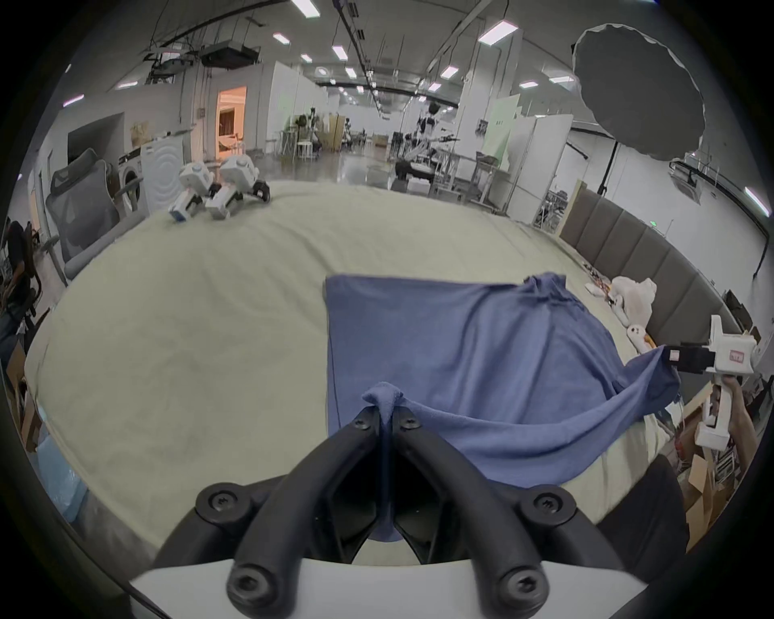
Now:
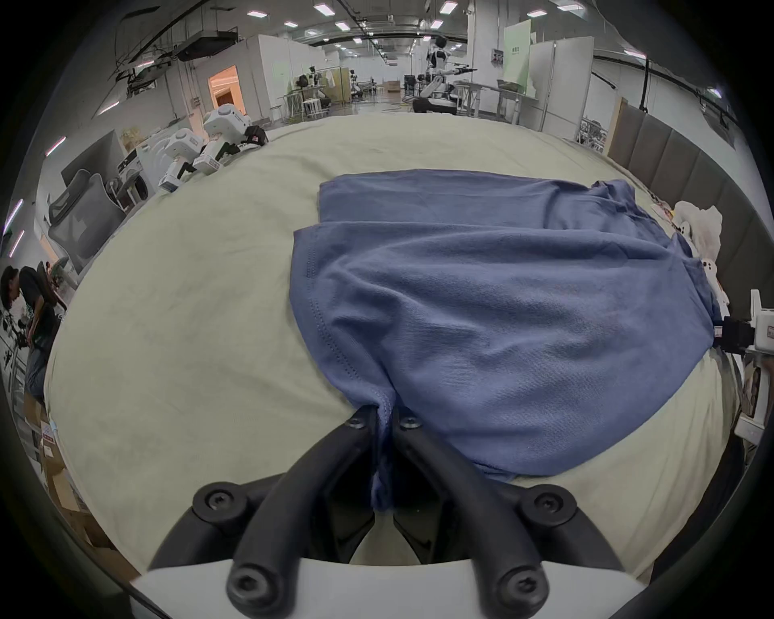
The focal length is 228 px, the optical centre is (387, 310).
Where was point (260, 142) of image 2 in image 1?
[264, 197]
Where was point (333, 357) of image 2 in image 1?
[339, 396]
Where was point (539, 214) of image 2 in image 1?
[463, 320]
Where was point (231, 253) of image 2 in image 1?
[263, 320]
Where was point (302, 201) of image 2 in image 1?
[310, 288]
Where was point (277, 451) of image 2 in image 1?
[310, 440]
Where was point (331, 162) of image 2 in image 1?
[328, 251]
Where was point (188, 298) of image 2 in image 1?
[232, 347]
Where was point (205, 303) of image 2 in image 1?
[249, 354]
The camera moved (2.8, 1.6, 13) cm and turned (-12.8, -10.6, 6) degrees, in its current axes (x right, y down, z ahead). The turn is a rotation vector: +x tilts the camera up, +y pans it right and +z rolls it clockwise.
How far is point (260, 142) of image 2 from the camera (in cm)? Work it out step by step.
Same point in image 1: (264, 197)
Lens distortion: too large to triangulate
Estimated depth ≈ 47.7 cm
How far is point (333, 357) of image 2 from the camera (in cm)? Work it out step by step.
Same point in image 1: (339, 396)
Lens distortion: small
Without the rotation = (339, 396) rotated by (12.8, 10.6, -6) degrees = (389, 342)
Parallax in x = 389 - 333 = 56 px
Pixels from centre = 389 - 387 = 2 px
Depth = (focal length * move right - pixels from centre * move ahead) / parallax = (228 * 2.8 - 2 * 13) / 56 = (638.4 - 26) / 56 = 612.4 / 56 = 10.9 cm
